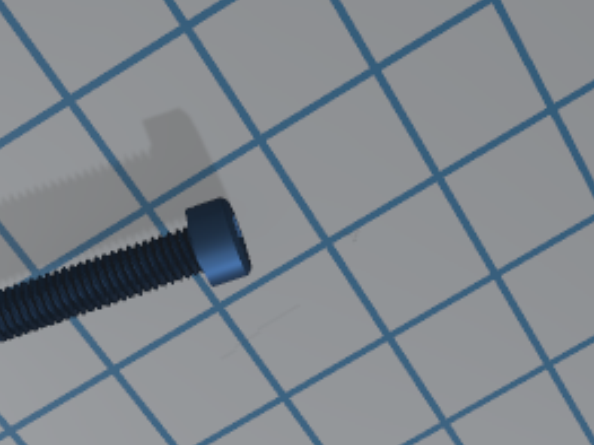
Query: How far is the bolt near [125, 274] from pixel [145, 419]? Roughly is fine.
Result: 3 centimetres
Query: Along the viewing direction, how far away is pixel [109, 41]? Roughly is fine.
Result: 18 centimetres
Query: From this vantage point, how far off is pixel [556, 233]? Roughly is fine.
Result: 20 centimetres
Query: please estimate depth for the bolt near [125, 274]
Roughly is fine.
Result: 18 centimetres
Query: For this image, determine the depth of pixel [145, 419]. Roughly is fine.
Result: 20 centimetres
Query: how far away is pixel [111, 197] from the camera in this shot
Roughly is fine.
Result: 19 centimetres
